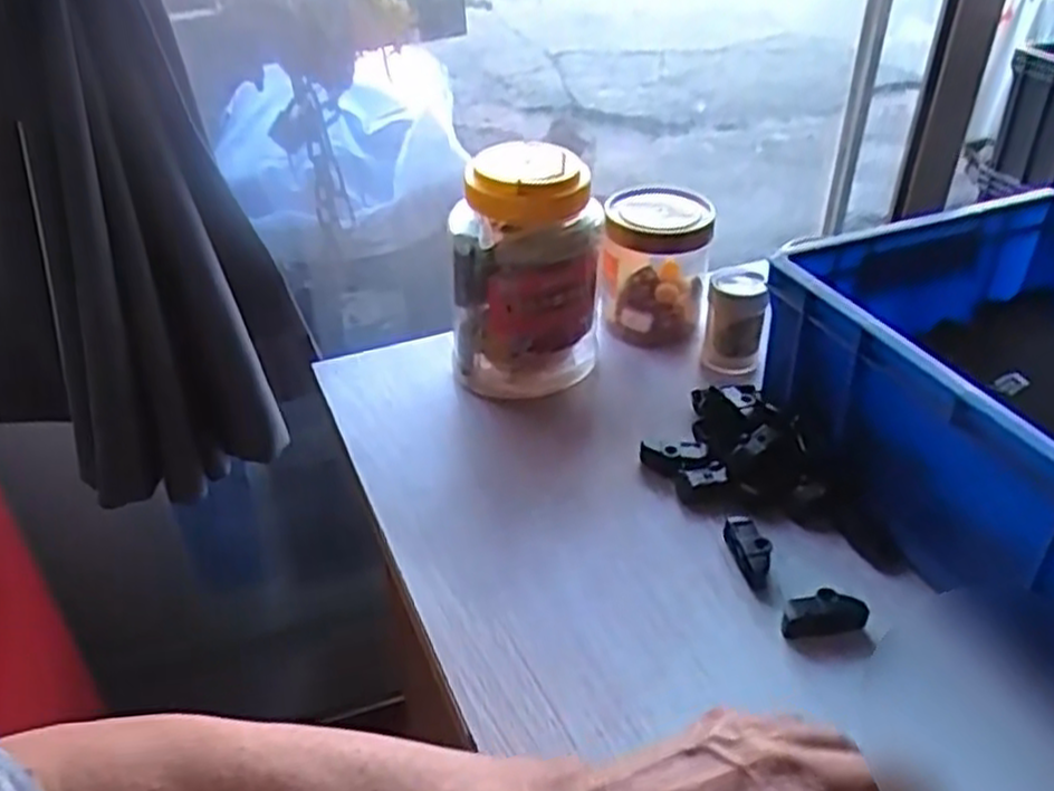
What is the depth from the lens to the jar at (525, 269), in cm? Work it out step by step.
Opposite edges: (525, 140), (525, 399)
Actual size across the view ≈ 19.1 cm
Apparent size = 399 - 140 = 259 px
Focal length ≈ 860 px
Depth = focal length * actual size / apparent size = 860 * 19.1 / 259 = 63.4 cm
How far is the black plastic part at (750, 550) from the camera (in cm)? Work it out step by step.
Opposite edges: (729, 517), (765, 587)
Actual size across the view ≈ 4.7 cm
Apparent size = sqrt((765 - 729)^2 + (587 - 517)^2) = 79 px
Depth = focal length * actual size / apparent size = 860 * 4.7 / 79 = 51.2 cm
